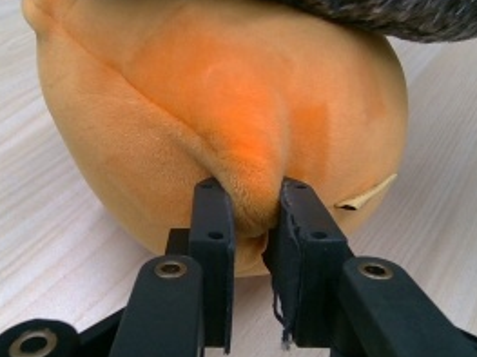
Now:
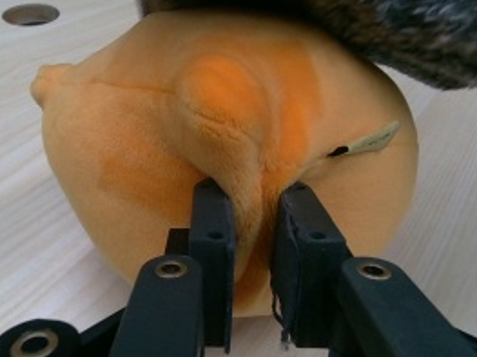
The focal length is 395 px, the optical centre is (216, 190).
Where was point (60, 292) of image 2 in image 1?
[53, 251]
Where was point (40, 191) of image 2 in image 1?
[34, 155]
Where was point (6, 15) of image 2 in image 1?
out of view
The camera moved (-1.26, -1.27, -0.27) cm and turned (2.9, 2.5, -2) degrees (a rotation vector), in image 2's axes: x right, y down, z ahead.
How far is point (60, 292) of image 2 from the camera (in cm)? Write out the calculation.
Same point in image 1: (53, 251)
Lens distortion: small
With the camera's turn undone = (53, 251) rotated by (-2.9, -2.5, 2) degrees = (28, 267)
Shift in x = 28 − 60 = -32 px
Pixels from centre = 28 − 216 = -188 px
Depth = (focal length × move right − pixels from centre × move ahead) / shift = (395 × (-1.26) − (-188) × (-0.27)) / (-32) = (-497.7 − 50.76) / (-32) = -548.46 / (-32) = 17.1 cm
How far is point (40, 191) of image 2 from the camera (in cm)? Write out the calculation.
Same point in image 1: (34, 155)
Lens distortion: small
With the camera's turn undone = (34, 155) rotated by (-2.9, -2.5, 2) degrees = (14, 168)
Shift in x = 14 − 40 = -26 px
Pixels from centre = 14 − 216 = -202 px
Depth = (focal length × move right − pixels from centre × move ahead) / shift = (395 × (-1.26) − (-202) × (-0.27)) / (-26) = (-497.7 − 54.54) / (-26) = -552.24 / (-26) = 21.2 cm
